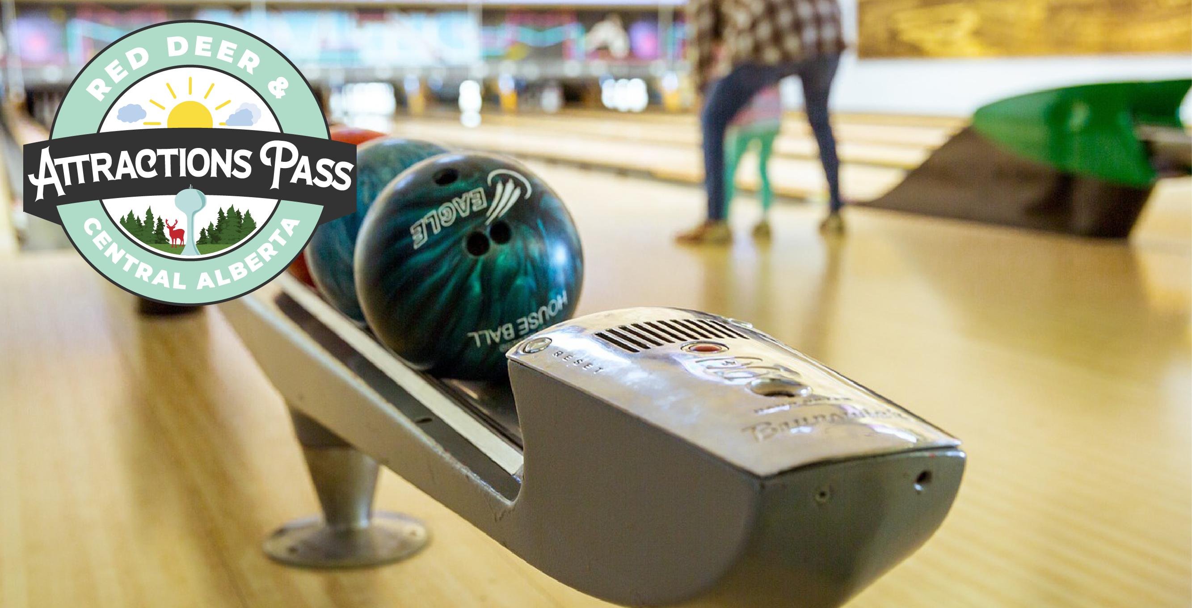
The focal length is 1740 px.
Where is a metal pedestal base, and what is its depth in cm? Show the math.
Location: (347, 542)
Edges: (263, 547), (429, 537)
Span in pixels = √((429 − 263)² + (547 − 537)²) = 166 px
Actual span ≈ 18.5 cm
Depth = focal length × actual span / span in pixels = 1740 × 18.5 / 166 = 193.9 cm
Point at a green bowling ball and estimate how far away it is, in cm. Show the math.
Location: (465, 263)
Edges: (374, 331), (556, 196)
Span in pixels = √((556 − 374)² + (331 − 196)²) = 227 px
Actual span ≈ 22.5 cm
Depth = focal length × actual span / span in pixels = 1740 × 22.5 / 227 = 172.5 cm
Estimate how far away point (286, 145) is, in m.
1.496
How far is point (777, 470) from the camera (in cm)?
118.4
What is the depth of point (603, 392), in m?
1.293
